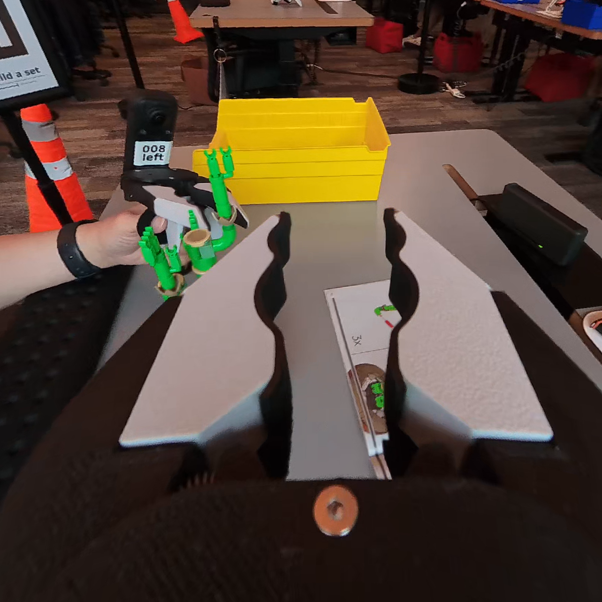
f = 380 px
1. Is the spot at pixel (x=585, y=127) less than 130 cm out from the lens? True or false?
false
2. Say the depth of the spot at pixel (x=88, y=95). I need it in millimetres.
3145
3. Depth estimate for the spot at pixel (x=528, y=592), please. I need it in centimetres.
4.6
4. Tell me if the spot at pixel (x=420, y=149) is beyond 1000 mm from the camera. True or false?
false
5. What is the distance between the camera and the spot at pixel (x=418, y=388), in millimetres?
71
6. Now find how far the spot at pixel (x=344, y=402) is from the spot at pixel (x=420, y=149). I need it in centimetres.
56.7
